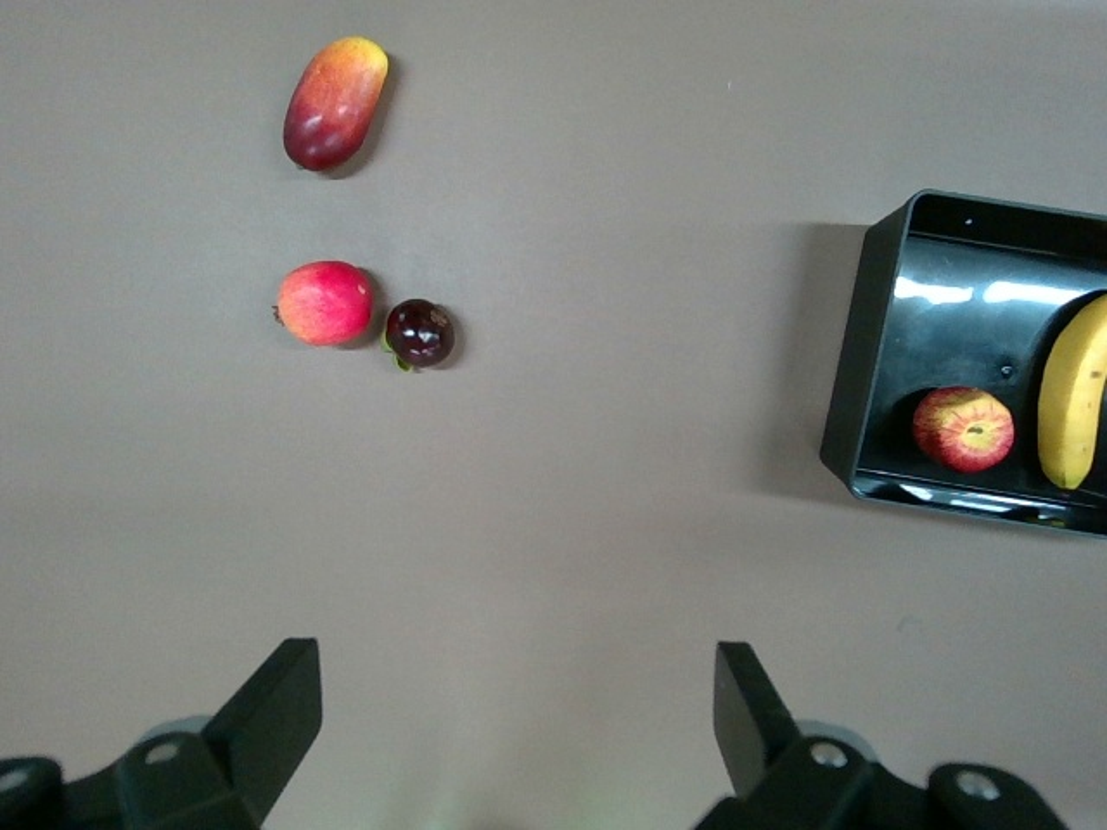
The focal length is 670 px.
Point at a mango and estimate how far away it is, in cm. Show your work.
Location: (336, 95)
Edge pixels: (311, 168), (355, 37)
Apparent span = sqrt((355 - 311)**2 + (168 - 37)**2) = 138 px
Physical span ~ 11.4 cm
Distance = focal length * physical span / apparent span = 670 * 11.4 / 138 = 55.3 cm
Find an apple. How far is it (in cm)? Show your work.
Location: (962, 427)
Edge pixels: (964, 386), (964, 471)
Apparent span = 471 - 386 = 85 px
Physical span ~ 7.2 cm
Distance = focal length * physical span / apparent span = 670 * 7.2 / 85 = 56.8 cm
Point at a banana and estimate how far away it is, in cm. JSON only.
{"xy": [1069, 398], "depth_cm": 56.7}
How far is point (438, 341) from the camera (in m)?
0.588
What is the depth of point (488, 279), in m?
0.619
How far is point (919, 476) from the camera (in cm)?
62.3
